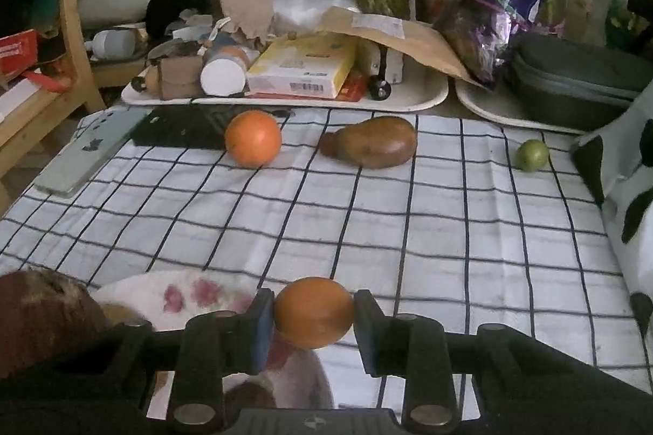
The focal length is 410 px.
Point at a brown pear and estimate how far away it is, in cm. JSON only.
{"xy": [373, 142], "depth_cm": 34.0}
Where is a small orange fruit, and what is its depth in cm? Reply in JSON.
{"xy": [314, 312], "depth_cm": 13.4}
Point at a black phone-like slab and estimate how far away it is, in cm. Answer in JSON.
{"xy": [190, 131], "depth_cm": 42.1}
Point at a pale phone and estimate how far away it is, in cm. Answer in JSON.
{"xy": [93, 150], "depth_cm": 41.8}
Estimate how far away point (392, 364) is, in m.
0.098
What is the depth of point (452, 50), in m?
0.434
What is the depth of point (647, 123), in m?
0.258
